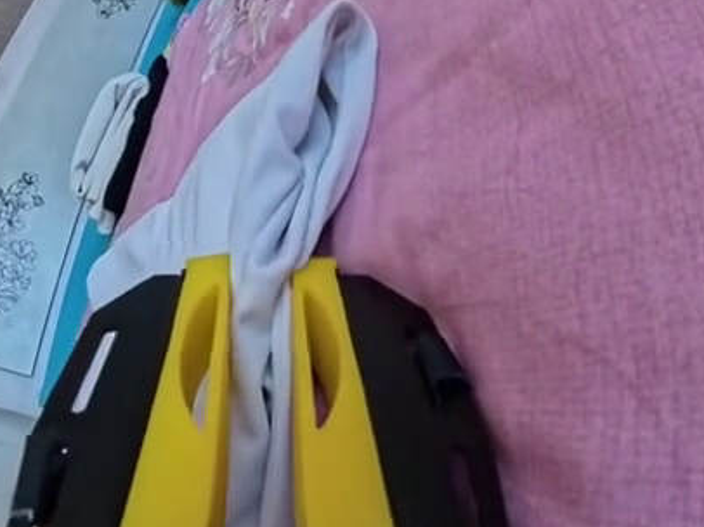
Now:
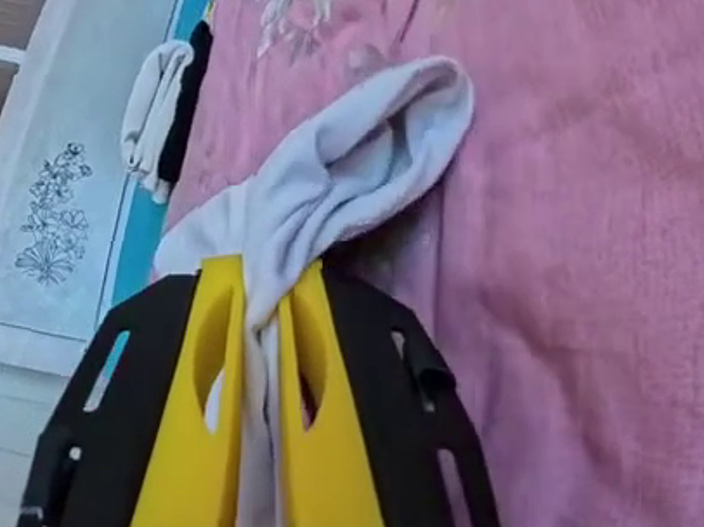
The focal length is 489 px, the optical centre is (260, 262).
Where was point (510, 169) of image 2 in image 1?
[396, 138]
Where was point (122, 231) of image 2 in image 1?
[70, 263]
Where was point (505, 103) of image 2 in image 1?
[395, 76]
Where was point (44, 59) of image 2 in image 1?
[7, 87]
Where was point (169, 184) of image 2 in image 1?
[114, 215]
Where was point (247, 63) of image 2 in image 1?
[193, 90]
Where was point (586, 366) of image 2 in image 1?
[461, 317]
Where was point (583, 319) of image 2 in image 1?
[457, 267]
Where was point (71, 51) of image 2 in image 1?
[36, 82]
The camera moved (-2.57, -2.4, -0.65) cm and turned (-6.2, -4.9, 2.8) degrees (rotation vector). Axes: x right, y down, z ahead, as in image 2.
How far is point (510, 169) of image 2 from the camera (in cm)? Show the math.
Same point in image 1: (396, 138)
Lens distortion: too large to triangulate
Estimated depth ≈ 12.7 cm
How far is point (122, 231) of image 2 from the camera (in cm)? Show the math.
Same point in image 1: (70, 263)
Lens distortion: too large to triangulate
Estimated depth ≈ 124.1 cm
